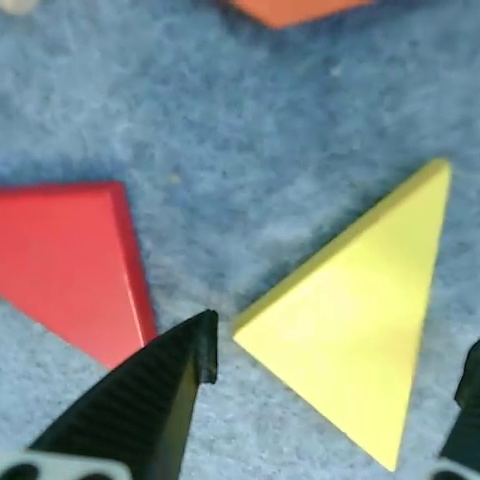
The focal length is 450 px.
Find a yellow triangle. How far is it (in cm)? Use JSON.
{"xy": [336, 330], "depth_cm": 11.7}
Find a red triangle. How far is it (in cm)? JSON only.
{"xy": [56, 249], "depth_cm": 11.8}
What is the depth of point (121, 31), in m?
0.10
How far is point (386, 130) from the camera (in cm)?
10.3
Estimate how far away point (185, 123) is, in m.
0.11
